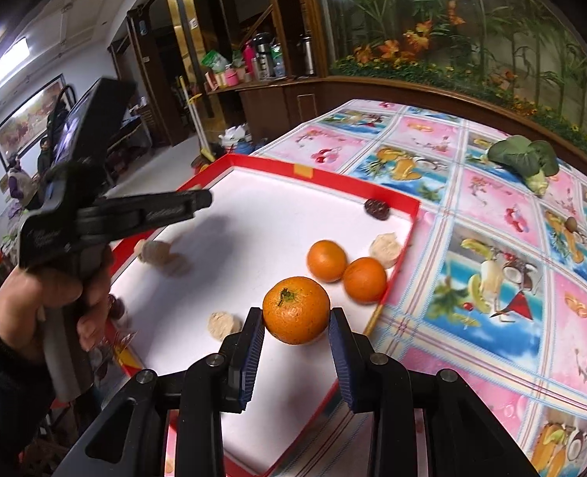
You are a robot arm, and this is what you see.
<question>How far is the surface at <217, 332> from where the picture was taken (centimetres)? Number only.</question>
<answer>15.6</answer>
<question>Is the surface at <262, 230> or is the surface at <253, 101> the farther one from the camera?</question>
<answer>surface at <253, 101></answer>
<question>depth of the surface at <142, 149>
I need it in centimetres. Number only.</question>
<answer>323.9</answer>
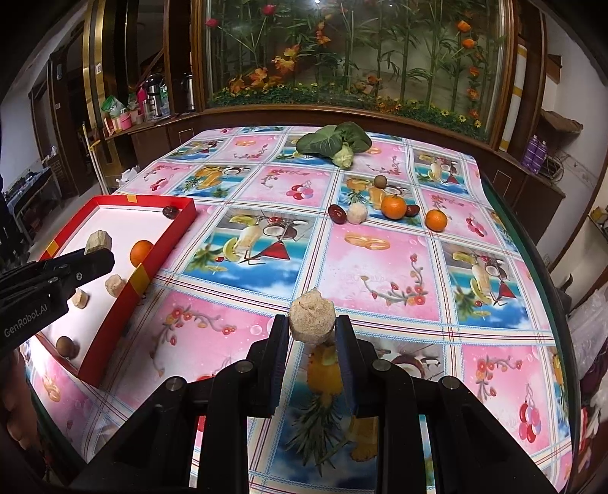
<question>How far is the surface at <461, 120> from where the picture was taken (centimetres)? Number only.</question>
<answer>92.5</answer>
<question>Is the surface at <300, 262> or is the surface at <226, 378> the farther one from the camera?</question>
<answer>surface at <300, 262></answer>
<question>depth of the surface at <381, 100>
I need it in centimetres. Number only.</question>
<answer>100.1</answer>
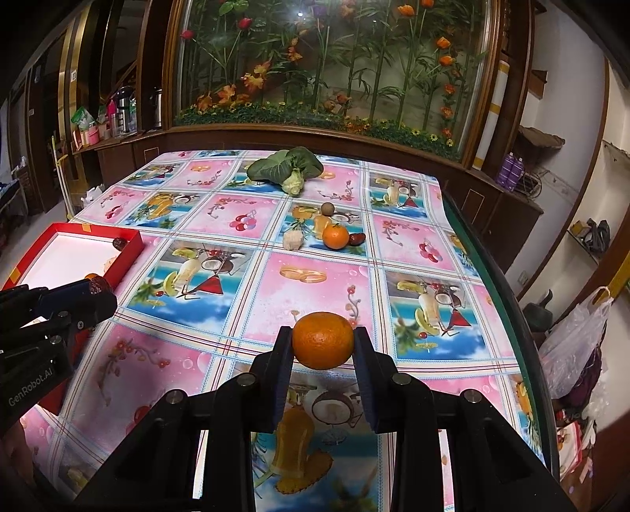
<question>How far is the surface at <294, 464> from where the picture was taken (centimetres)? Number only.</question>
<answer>13.2</answer>
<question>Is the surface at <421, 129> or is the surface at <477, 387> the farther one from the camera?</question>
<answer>surface at <421, 129></answer>
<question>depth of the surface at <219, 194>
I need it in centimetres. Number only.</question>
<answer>40.9</answer>
